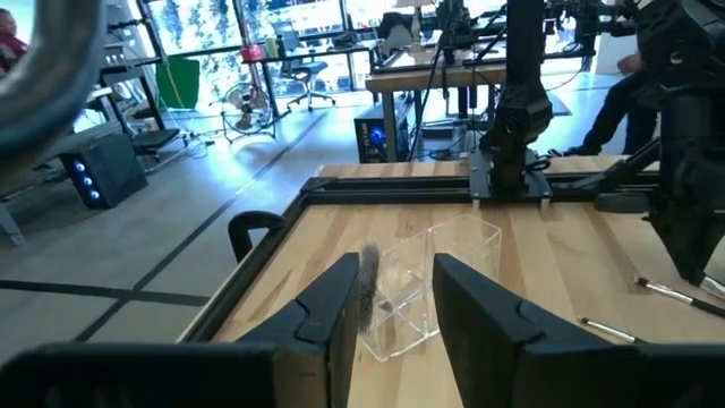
<question>To measure how far the handle at pixel x=706, y=306 is from the gripper, holding the tape's zero end at the gripper, which way would the tape run as seen from the camera, right or left?</question>
<answer>right</answer>
<question>Suppose two copies of the handle at pixel x=706, y=306 slid sideways at the same speed in opposite directions. Which way, left or right, is the one that exits the photo first going?</question>
<answer>right</answer>
<question>To approach the slim dark-handled makeup brush at pixel x=642, y=282, should a gripper at the image's centre head left or right in the picture?</question>
<answer>right</answer>
<question>If this image were rotated 180 degrees, which side of the gripper would the slim dark-handled makeup brush at pixel x=642, y=282 be on, left or right?</question>
<answer>left</answer>
